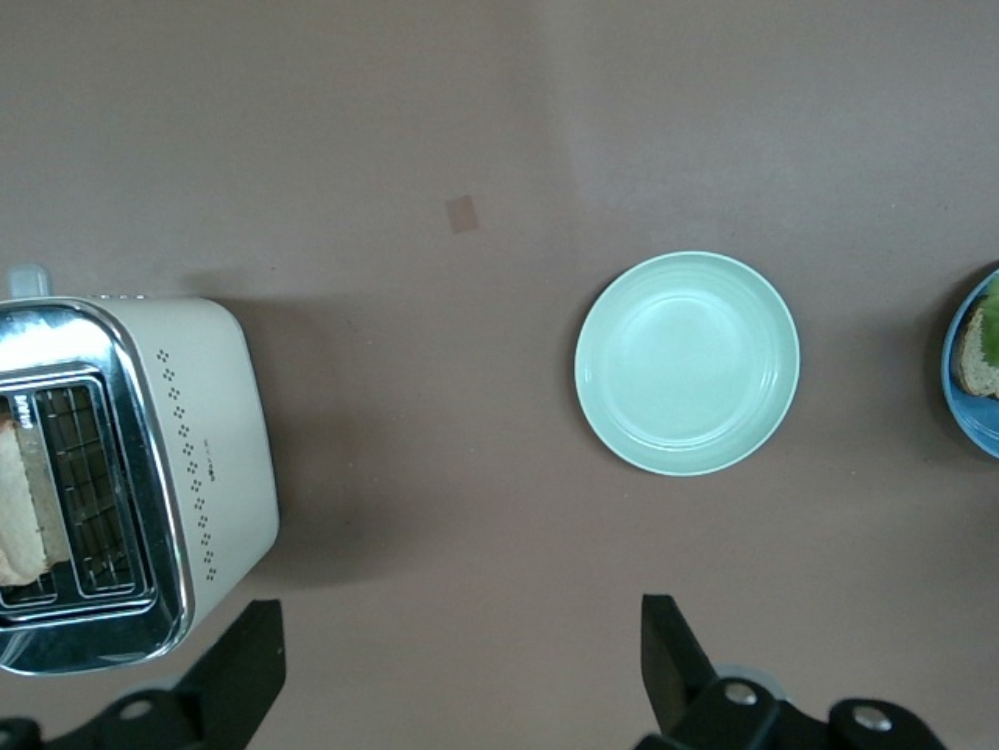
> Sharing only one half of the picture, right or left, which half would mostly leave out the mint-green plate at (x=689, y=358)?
Left
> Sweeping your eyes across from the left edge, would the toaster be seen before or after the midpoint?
Before
